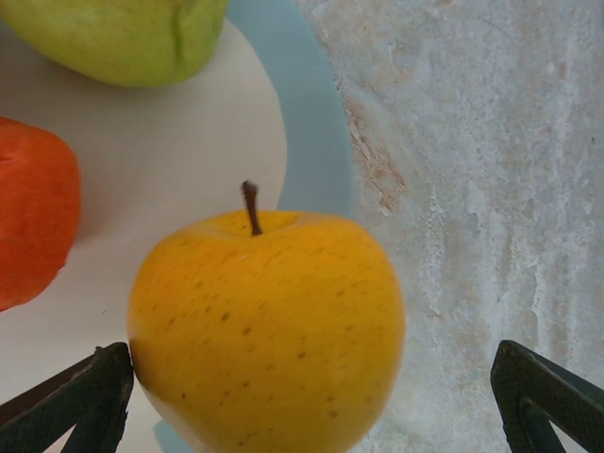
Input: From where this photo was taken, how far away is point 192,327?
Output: 80 millimetres
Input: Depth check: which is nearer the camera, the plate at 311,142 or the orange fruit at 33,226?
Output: The orange fruit
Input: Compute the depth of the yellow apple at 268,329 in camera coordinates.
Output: 78 millimetres
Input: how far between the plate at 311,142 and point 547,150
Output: 150 millimetres
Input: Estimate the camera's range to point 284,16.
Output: 163 millimetres
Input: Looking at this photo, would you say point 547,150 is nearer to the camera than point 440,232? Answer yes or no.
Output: No
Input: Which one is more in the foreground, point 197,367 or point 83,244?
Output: Point 197,367
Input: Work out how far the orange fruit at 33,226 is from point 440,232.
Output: 167 millimetres
